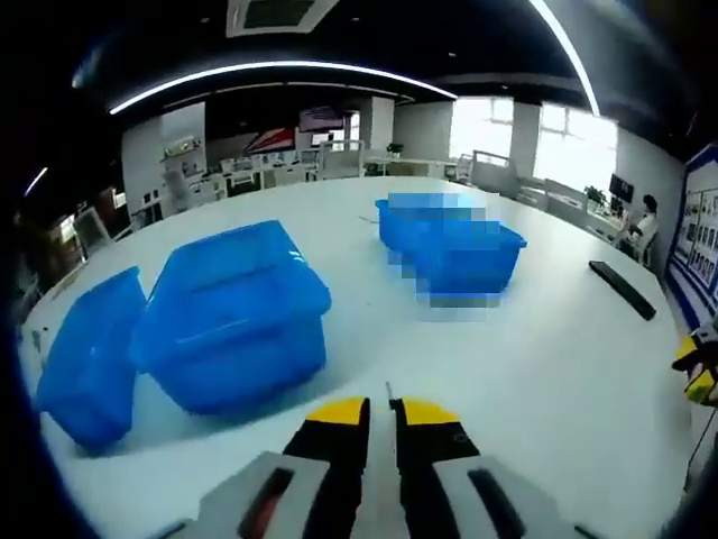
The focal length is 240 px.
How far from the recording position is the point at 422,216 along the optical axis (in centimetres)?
32.4

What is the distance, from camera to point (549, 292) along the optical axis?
0.229 m

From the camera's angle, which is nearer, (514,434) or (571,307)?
(514,434)

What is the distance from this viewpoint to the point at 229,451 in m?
0.087

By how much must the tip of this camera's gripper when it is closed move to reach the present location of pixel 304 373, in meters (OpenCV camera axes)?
(-0.041, -0.001, 0.009)

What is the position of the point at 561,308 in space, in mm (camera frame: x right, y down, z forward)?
(207, 19, 204)

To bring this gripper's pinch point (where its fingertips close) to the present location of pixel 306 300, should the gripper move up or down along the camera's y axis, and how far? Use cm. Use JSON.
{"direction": "up", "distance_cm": 4.6}

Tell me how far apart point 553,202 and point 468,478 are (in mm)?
2221

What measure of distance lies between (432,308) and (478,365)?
0.068 m

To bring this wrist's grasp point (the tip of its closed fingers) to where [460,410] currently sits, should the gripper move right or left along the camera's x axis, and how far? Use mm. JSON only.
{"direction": "right", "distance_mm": 52}

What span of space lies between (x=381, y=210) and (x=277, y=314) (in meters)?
0.226

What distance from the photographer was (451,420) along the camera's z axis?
0.084 m

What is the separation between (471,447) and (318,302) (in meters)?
0.093

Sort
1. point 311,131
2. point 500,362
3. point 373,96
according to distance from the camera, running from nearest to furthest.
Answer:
point 500,362 → point 311,131 → point 373,96

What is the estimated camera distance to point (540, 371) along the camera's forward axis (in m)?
0.139

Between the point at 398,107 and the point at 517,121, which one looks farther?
the point at 398,107

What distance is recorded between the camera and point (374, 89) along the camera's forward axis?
399.9 cm

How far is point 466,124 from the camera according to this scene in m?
3.978

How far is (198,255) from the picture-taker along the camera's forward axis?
0.191m

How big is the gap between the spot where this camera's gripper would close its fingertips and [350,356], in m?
0.033

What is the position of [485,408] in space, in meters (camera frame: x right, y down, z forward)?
(0.066, 0.070, 0.119)

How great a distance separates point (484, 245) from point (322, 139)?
3262mm

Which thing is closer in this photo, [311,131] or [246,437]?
[246,437]

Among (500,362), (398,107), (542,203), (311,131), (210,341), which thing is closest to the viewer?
(210,341)

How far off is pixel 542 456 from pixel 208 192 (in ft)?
9.756

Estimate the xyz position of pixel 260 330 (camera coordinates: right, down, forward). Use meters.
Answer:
(-0.054, 0.018, 0.100)

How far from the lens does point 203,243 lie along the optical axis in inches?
7.55
